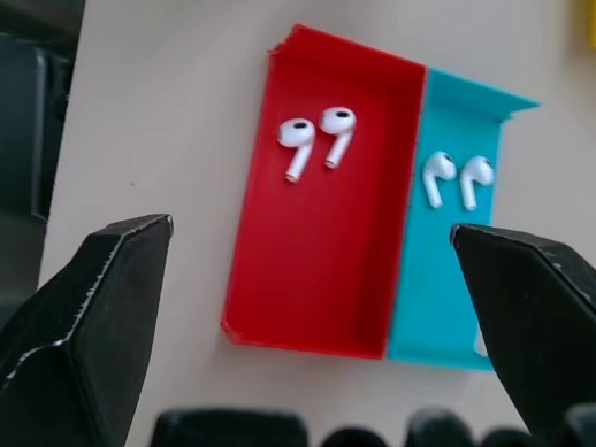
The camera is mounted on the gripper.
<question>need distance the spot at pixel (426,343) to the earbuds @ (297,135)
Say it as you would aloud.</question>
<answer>thirteen centimetres</answer>
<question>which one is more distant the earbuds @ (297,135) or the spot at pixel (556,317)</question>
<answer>the earbuds @ (297,135)</answer>
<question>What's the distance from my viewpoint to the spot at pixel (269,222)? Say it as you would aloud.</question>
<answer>twenty-three centimetres</answer>
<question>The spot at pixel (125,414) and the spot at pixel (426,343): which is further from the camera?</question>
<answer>the spot at pixel (426,343)</answer>
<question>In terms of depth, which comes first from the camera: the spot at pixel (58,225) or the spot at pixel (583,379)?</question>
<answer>the spot at pixel (583,379)</answer>
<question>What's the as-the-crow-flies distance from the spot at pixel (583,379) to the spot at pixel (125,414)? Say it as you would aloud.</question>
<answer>seven centimetres</answer>
